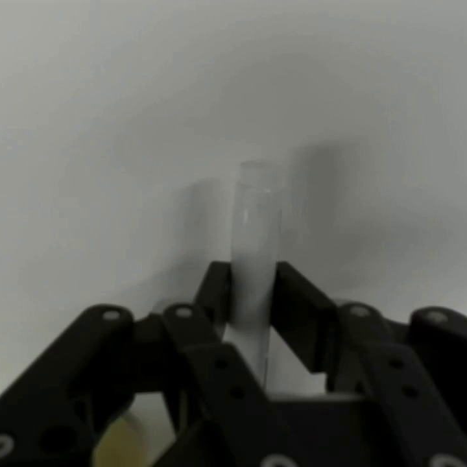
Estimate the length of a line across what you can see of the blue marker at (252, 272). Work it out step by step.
Physical span ≈ 1.4 cm
Edges: (231, 271), (274, 274)
Span in the image = √((274 - 231)² + (274 - 271)²) = 43 px
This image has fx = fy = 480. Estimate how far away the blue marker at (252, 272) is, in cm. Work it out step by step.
Depth = focal length · physical span / span in the image = 480 · 1.4 / 43 = 15.6 cm
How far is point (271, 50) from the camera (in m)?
0.162
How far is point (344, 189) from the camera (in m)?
0.177
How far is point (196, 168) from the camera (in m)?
0.177
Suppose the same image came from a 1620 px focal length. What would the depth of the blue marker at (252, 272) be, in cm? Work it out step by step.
Depth = focal length · physical span / span in the image = 1620 · 1.4 / 43 = 52.7 cm
